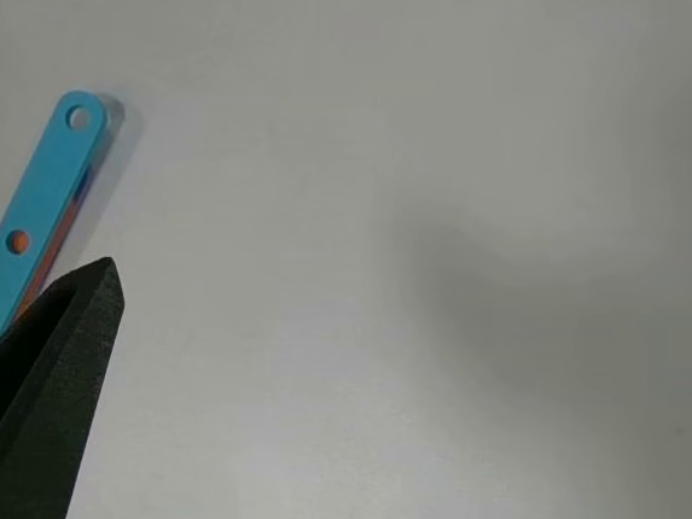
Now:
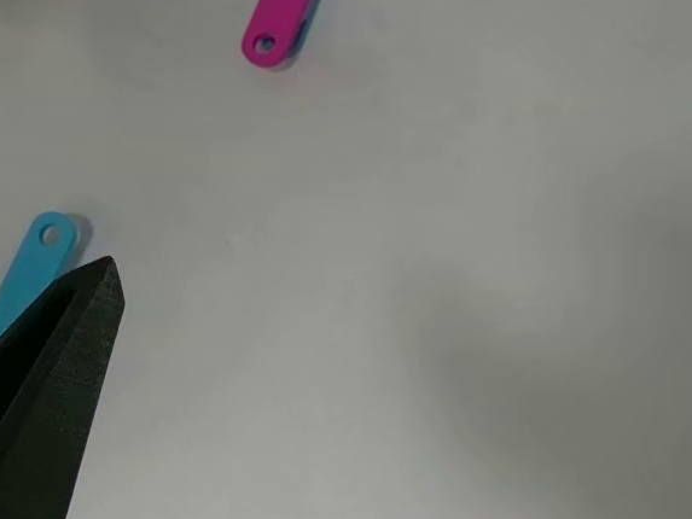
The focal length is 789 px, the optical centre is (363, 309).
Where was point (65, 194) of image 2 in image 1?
[92, 72]
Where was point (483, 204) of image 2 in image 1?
[568, 98]
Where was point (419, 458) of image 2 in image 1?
[482, 381]
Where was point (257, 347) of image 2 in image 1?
[307, 251]
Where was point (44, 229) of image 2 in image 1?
[70, 111]
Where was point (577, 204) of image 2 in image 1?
[678, 102]
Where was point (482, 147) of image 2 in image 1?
[571, 31]
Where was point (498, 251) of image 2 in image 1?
[582, 154]
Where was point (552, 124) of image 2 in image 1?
[655, 6]
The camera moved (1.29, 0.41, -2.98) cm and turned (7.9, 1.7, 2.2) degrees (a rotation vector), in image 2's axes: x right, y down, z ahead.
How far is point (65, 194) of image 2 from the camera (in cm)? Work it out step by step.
In image 1: (92, 72)
Lens distortion: small
Corrected for the turn = (92, 72) rotated by (-7.9, -1.7, -2.2) degrees = (67, 195)
Disparity in x = 67 − 65 = 2 px, too small to triangulate
Estimated depth ≈ 33.3 cm
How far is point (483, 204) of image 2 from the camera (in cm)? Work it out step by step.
In image 1: (568, 98)
Lens distortion: small
Corrected for the turn = (568, 98) rotated by (-7.9, -1.7, -2.2) degrees = (532, 205)
Disparity in x = 532 − 483 = 49 px
Pixels from centre = 532 − 363 = 169 px
Depth = (focal length × move right − pixels from centre × move ahead) ÷ disparity = (789 × 1.29 − 169 × (-2.98)) ÷ 49 = (1017.81 − (-503.62)) ÷ 49 = 1521.43 ÷ 49 = 31.0 cm
